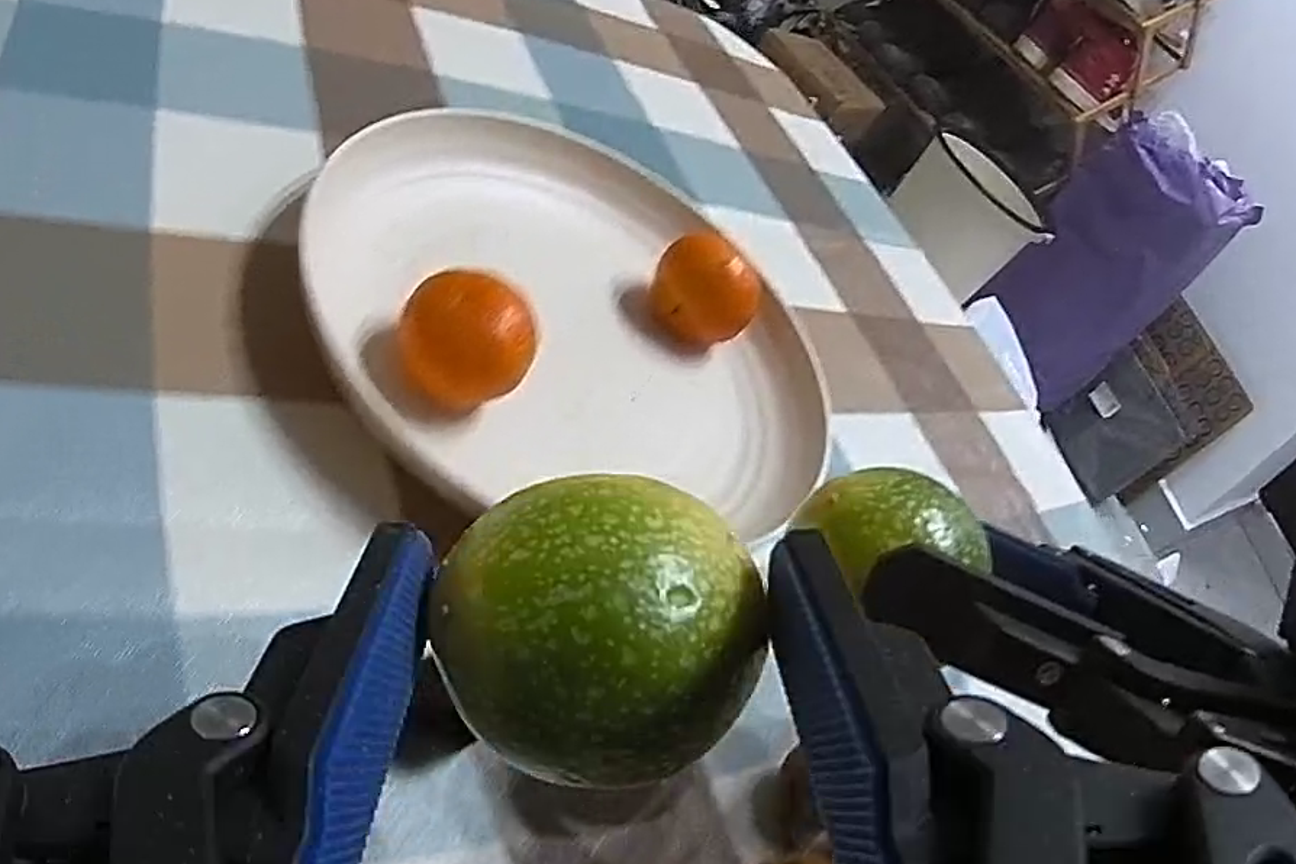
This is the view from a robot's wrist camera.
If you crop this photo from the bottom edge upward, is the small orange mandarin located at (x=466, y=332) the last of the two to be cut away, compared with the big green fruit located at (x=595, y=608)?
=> yes
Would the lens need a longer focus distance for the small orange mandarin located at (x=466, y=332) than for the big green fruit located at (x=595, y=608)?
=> yes
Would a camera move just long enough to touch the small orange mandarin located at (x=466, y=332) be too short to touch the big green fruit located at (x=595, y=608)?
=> no
